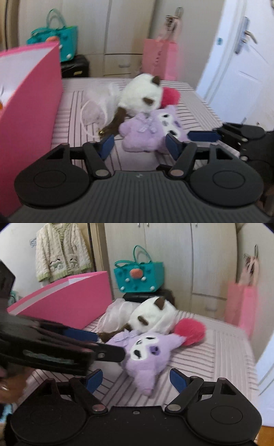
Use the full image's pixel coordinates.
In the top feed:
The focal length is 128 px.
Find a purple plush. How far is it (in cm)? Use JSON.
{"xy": [147, 132], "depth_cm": 17.3}
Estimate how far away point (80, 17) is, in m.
0.66
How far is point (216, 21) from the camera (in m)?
0.38
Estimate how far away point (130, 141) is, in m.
0.17
